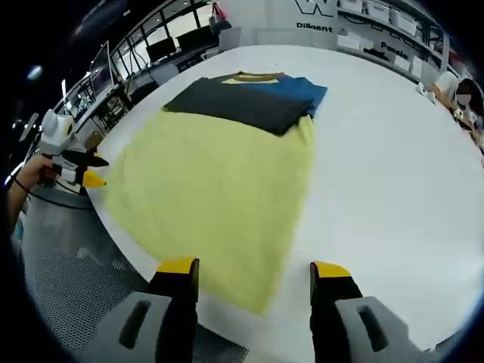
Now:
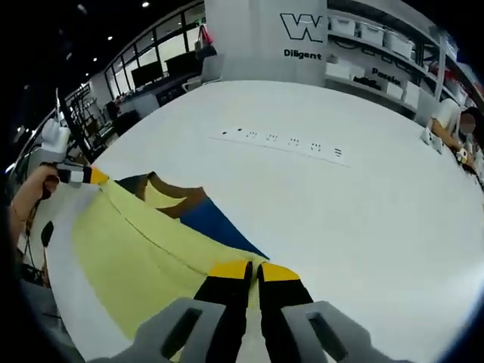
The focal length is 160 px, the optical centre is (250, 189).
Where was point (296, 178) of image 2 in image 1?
[328, 78]
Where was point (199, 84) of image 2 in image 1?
[217, 53]
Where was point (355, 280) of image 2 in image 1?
[371, 109]
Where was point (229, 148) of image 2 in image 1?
[283, 68]
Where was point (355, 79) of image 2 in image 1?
[365, 50]
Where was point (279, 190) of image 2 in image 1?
[320, 80]
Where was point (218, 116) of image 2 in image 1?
[265, 59]
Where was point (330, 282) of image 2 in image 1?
[358, 106]
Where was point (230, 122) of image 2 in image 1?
[276, 61]
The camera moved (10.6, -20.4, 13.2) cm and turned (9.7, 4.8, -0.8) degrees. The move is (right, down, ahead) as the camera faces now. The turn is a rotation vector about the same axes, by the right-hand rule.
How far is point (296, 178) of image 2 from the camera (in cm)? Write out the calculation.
Same point in image 1: (328, 78)
Lens distortion: too large to triangulate
Depth by eye ≈ 22.0 cm
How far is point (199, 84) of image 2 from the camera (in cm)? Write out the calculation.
Same point in image 1: (217, 53)
Lens distortion: too large to triangulate
Depth by eye ≈ 176.8 cm
